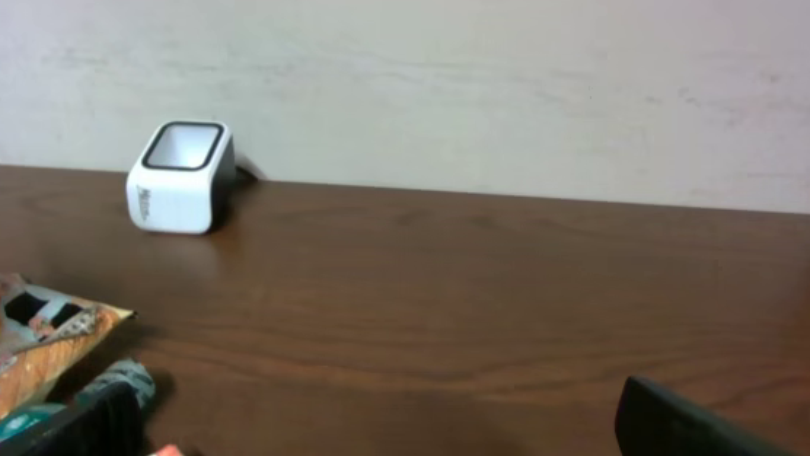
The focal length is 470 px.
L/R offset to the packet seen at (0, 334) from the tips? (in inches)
8.9 inches to the left
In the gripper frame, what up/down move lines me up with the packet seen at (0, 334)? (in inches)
3.6 inches down
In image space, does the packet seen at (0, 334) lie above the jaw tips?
yes
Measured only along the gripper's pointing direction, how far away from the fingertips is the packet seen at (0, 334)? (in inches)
6.5 inches
